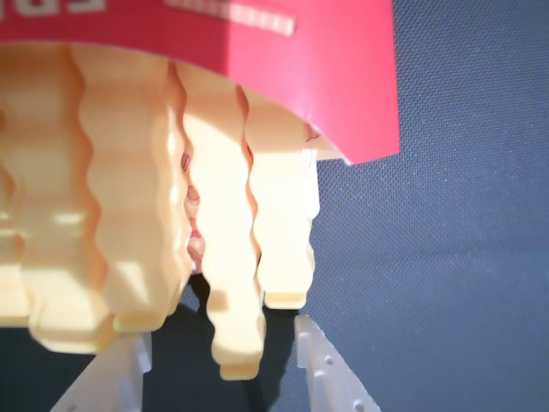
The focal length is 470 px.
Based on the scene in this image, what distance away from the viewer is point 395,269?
0.426ft

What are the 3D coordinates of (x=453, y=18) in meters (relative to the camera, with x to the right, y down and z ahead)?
(0.041, -0.052, 0.118)

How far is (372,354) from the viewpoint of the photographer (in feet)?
0.44

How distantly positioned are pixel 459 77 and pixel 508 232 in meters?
0.05

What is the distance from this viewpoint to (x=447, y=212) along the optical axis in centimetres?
12.8

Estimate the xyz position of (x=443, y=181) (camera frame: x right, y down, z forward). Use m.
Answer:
(0.037, -0.006, 0.127)

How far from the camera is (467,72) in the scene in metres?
0.12

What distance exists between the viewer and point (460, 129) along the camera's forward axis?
124 mm

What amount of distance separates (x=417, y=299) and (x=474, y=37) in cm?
7.8

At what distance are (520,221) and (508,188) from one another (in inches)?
0.44

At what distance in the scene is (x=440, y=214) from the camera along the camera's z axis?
12.8 centimetres

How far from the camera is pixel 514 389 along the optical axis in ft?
0.46

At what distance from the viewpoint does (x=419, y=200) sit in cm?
12.7

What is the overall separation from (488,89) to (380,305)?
0.07 m

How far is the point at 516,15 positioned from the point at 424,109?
45 mm

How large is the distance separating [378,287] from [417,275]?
0.01m

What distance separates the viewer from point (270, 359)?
0.13 m

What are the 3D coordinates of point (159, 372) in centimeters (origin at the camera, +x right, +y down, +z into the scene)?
(-4.6, 5.3, 13.1)
